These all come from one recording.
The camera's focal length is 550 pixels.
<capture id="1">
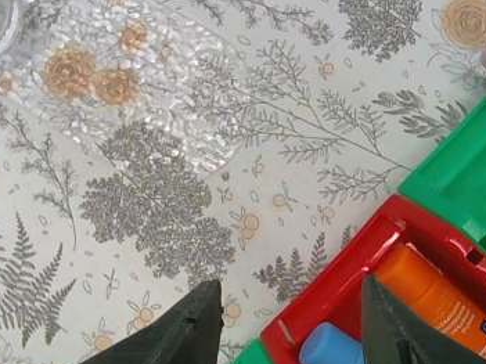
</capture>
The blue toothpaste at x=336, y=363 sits 28.0 cm from the camera.
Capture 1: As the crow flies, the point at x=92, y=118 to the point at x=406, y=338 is 35.0 cm.
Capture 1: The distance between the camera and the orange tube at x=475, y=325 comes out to 28.4 cm.
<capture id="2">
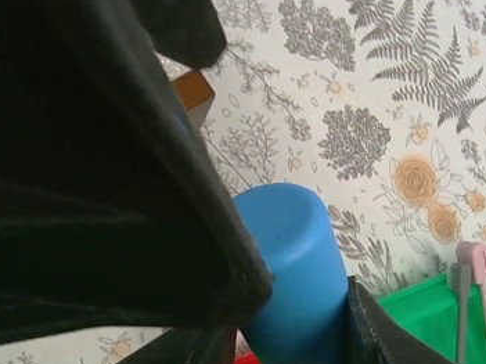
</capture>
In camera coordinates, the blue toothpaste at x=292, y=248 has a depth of 10.9 cm.
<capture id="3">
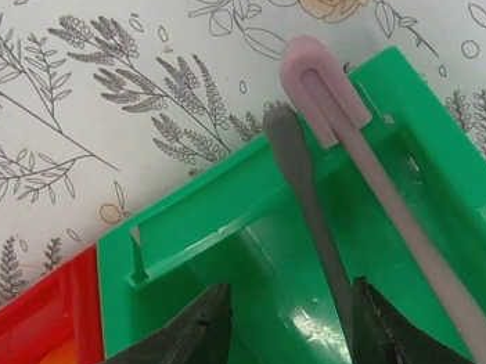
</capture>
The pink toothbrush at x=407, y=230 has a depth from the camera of 16.0 cm.
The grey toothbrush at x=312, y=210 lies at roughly 16.0 cm from the camera.
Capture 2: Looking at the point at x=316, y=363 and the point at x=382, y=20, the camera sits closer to the point at x=316, y=363.
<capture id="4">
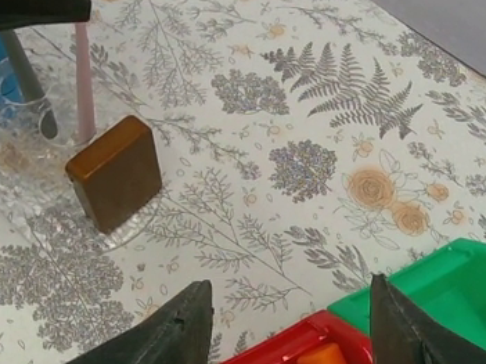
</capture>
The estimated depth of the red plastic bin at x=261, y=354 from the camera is 33.5 cm.
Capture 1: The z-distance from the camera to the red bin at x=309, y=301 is 31.4 cm.
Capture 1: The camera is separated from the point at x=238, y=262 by 36.6 cm.
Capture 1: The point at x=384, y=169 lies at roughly 35.5 cm from the camera.
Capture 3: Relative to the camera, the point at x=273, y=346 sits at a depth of 22.2 cm.
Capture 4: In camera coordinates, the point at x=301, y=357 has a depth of 32.3 cm.
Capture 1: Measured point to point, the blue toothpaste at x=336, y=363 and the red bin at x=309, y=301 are 4.4 cm apart.
